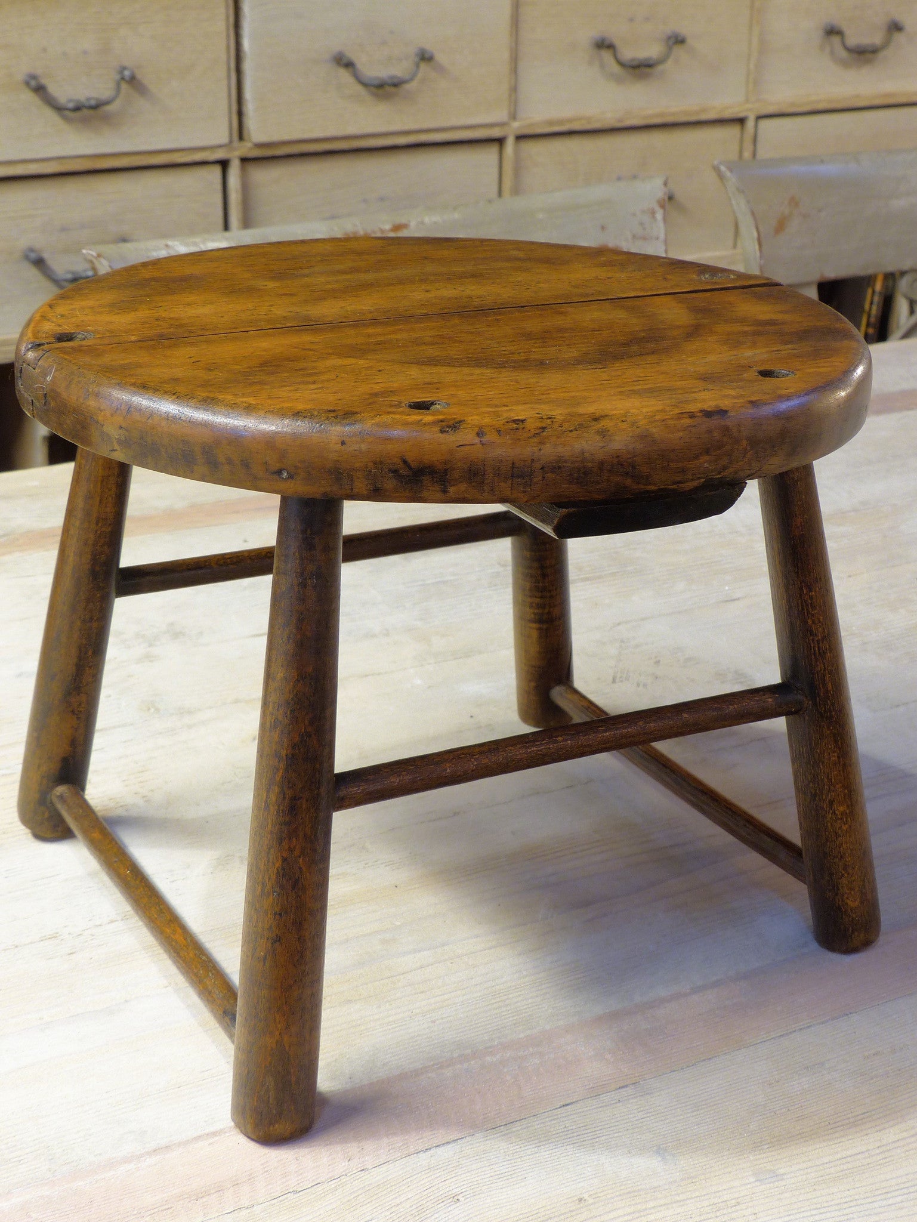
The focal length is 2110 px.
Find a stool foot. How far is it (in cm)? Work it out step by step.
Location: (291, 835)
Edge pixels: (271, 1138), (311, 502)
Apparent span = √((311 − 271)² + (1138 − 502)²) = 637 px
Actual span ≈ 22.0 cm
Distance from the camera = focal length × actual span ÷ apparent span = 2110 × 22.0 ÷ 637 = 72.9 cm
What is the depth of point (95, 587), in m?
0.88
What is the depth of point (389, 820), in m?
0.96
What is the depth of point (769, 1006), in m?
0.82
